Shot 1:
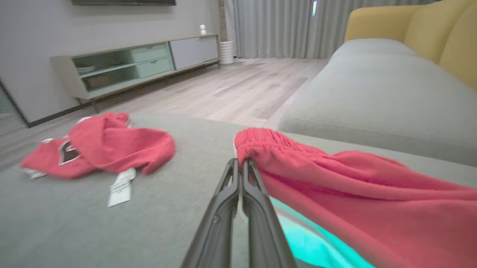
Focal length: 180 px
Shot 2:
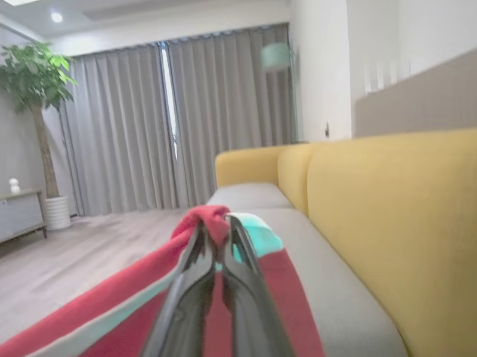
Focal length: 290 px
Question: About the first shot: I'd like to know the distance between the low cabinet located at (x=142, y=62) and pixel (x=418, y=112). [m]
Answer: 2.2 meters

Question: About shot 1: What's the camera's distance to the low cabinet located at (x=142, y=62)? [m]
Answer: 1.9 meters

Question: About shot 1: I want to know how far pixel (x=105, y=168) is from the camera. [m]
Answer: 0.3 meters

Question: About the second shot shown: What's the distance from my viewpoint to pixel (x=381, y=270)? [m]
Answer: 0.7 meters

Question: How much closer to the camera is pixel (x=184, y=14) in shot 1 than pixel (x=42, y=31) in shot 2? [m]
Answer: 0.9 meters

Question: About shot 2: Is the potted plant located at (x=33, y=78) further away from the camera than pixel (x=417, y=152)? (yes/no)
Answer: yes

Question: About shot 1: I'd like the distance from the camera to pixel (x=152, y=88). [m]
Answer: 2.2 meters

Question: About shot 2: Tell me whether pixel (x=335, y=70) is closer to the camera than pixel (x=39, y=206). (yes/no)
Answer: yes

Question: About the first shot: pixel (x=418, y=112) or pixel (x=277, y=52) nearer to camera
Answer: pixel (x=418, y=112)

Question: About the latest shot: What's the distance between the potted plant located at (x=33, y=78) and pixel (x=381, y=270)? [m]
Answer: 3.3 meters

